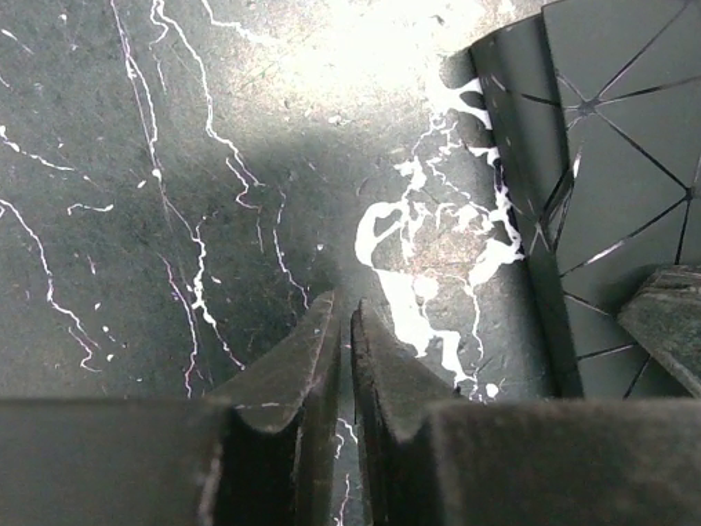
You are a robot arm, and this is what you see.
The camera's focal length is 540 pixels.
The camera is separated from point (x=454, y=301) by 174 mm.
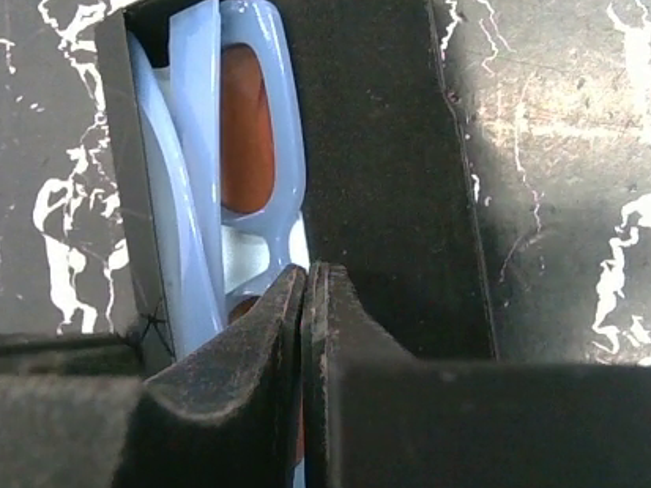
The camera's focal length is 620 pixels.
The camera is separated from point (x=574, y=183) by 161 mm.
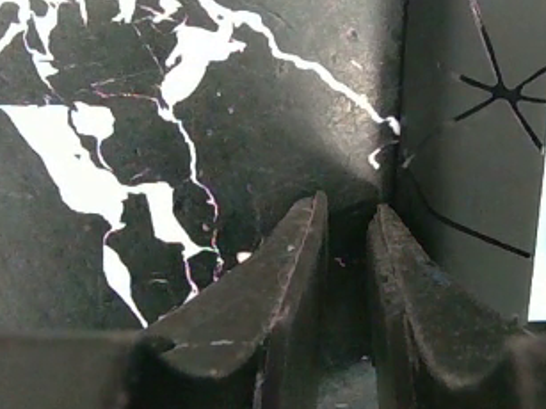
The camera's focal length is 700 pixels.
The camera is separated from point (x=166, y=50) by 137 mm.
